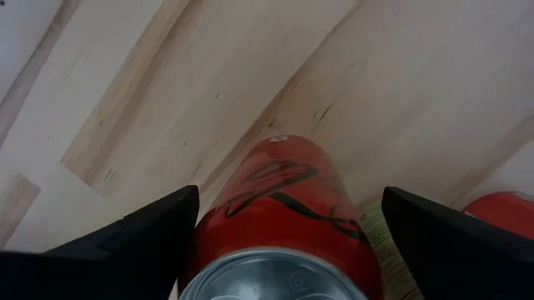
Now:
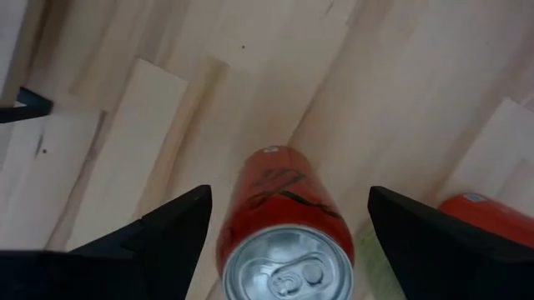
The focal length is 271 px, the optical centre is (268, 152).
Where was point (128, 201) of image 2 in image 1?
[90, 92]
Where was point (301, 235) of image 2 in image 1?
moved
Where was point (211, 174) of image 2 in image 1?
[195, 83]
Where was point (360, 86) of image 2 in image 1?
[413, 11]
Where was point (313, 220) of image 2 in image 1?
moved
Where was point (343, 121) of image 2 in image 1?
[378, 54]
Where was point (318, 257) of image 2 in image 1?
moved
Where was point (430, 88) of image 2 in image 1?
[508, 37]
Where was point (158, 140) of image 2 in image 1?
[142, 22]
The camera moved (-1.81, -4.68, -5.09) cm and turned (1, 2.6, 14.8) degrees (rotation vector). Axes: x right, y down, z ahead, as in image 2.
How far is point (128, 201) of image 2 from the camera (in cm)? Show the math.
In image 1: (90, 92)
Lens distortion: small
Corrected for the turn = (90, 92) rotated by (-1, -2.6, -14.8) degrees = (63, 145)
Parallax in x = 63 - 128 = -65 px
Pixels from centre = 63 - 268 = -205 px
Depth = (focal length × move right - pixels from centre × move ahead) / parallax = (271 × (-1.81) - (-205) × (-5.09)) / (-65) = (-490.51 - 1043.45) / (-65) = -1533.96 / (-65) = 23.6 cm
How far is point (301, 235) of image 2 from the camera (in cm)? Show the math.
In image 1: it moved, so can't triangulate
Depth by eye ≈ 10.1 cm
